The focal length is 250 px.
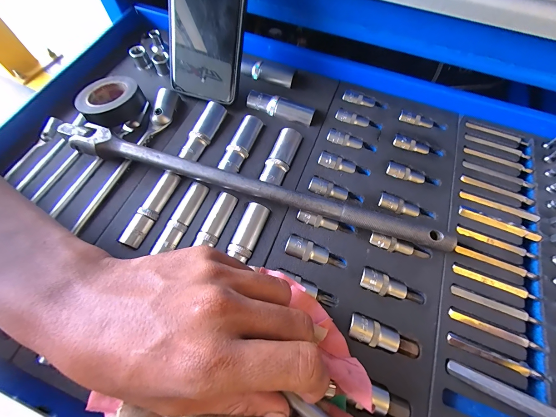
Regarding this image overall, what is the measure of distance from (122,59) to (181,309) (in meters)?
0.34

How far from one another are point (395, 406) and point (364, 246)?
116mm

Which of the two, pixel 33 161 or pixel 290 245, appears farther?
pixel 33 161

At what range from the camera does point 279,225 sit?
23.2cm

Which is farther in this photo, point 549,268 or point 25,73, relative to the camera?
point 25,73

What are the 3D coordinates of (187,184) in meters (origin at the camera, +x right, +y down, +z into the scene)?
(-0.087, -0.023, 0.245)

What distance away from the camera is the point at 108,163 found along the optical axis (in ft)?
0.82

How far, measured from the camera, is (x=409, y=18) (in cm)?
25.6

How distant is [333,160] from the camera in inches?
10.26

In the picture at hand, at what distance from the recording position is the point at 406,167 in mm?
263

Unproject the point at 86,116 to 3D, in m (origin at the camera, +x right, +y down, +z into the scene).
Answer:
(-0.187, -0.090, 0.247)

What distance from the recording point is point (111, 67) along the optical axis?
12.49 inches

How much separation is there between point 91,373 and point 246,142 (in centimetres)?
21.6

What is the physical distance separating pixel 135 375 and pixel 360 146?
0.867 ft

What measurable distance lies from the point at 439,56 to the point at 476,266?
217 millimetres

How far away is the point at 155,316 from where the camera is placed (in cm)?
12.1

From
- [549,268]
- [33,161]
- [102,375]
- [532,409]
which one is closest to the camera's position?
[102,375]

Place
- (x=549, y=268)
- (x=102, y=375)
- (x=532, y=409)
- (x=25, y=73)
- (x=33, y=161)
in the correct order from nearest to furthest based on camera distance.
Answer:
(x=102, y=375)
(x=532, y=409)
(x=549, y=268)
(x=33, y=161)
(x=25, y=73)

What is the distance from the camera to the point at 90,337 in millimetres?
121

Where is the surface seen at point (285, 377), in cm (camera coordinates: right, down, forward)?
(0.3, 7.6, 11.4)

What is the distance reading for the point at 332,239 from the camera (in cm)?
22.8

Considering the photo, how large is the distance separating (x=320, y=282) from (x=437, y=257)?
10.8cm

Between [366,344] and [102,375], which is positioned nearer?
[102,375]
